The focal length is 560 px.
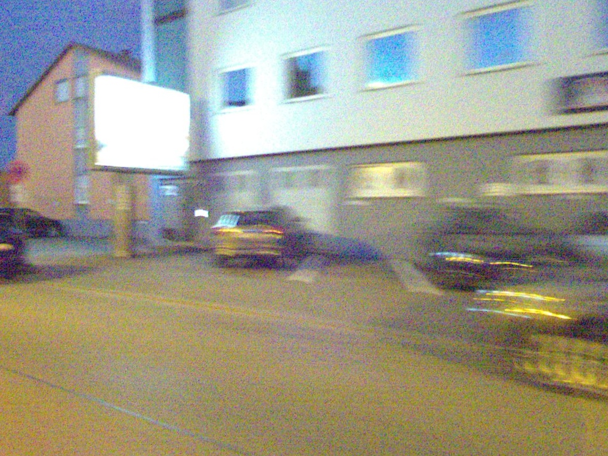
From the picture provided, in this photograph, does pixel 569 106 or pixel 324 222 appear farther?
pixel 324 222

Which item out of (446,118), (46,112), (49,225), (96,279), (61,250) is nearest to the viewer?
(96,279)

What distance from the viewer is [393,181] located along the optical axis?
15877 millimetres

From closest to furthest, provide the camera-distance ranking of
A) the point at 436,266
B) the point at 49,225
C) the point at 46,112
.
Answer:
the point at 436,266
the point at 49,225
the point at 46,112

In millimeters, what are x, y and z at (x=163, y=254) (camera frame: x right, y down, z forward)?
(-4326, 811, 16813)

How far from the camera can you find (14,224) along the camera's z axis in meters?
12.2

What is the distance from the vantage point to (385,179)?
52.2 ft

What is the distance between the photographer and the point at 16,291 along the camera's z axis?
1041 centimetres

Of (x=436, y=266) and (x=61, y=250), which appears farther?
(x=61, y=250)

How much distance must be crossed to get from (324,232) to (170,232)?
7434 millimetres

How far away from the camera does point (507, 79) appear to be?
1385 centimetres

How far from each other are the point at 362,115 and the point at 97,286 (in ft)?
28.2

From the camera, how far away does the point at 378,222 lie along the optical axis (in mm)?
15932

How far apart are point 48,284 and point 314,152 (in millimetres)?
8665

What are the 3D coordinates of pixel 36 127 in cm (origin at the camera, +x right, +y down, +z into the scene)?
(-1628, -595, 3191)

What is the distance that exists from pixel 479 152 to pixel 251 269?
630cm

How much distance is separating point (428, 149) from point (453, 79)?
5.94ft

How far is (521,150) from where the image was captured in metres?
14.1

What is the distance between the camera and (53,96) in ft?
101

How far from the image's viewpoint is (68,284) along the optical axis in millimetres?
11758

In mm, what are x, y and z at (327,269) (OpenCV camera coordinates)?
(503, 909, 12891)

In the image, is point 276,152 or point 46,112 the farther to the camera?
point 46,112

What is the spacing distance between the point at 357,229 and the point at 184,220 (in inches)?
278
